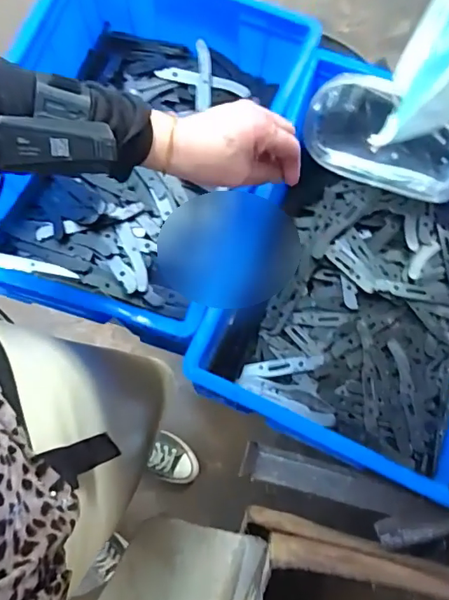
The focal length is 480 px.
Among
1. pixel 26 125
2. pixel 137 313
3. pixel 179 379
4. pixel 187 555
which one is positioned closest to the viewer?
pixel 26 125

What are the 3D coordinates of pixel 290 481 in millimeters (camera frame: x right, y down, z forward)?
(72, 191, 491)

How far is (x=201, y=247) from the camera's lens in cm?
58.7

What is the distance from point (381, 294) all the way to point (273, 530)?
280 millimetres

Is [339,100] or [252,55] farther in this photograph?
[252,55]

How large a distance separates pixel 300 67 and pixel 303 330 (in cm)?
29.9

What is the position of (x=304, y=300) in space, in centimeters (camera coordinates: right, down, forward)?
(9.8, 0.3, 56.2)

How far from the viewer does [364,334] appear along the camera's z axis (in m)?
0.530

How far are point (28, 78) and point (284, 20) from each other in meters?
0.346

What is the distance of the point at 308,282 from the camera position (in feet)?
1.893

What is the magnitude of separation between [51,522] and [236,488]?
95.3 centimetres

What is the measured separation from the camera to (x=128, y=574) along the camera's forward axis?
1.837ft

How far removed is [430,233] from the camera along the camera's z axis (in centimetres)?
56.4

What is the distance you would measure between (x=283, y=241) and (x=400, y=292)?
0.492ft

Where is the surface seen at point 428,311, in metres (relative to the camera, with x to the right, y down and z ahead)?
(0.238, 0.015, 0.536)

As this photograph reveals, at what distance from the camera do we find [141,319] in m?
0.467

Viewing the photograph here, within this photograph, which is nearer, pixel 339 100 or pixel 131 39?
pixel 339 100

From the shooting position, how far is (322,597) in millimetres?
497

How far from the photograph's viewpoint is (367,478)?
47.8cm

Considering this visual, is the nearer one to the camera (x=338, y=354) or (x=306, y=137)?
(x=338, y=354)

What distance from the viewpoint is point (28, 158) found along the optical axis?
0.327 metres

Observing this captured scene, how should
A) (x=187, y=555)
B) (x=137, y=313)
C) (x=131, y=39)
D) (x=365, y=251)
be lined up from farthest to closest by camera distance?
1. (x=131, y=39)
2. (x=365, y=251)
3. (x=187, y=555)
4. (x=137, y=313)

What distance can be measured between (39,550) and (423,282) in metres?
0.469
